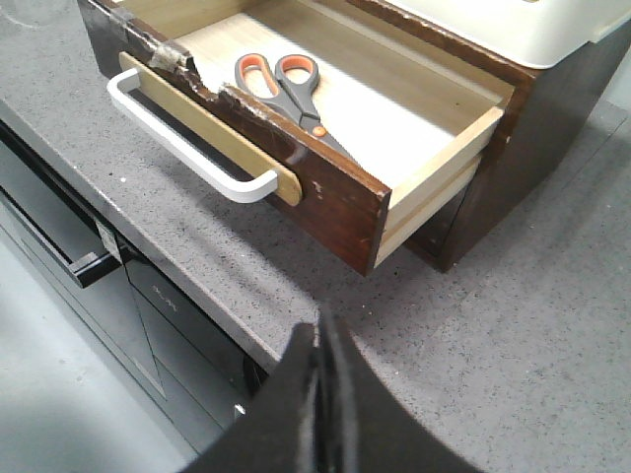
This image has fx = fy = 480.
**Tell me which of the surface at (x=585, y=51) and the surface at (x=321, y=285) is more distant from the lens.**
the surface at (x=321, y=285)

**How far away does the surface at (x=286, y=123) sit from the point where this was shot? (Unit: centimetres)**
about 29.2 centimeters

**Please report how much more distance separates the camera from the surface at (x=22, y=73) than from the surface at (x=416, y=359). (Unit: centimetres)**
about 22.3 centimeters

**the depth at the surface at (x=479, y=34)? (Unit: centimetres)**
about 32.9 centimeters

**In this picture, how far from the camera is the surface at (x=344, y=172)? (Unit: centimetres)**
about 26.8 centimeters

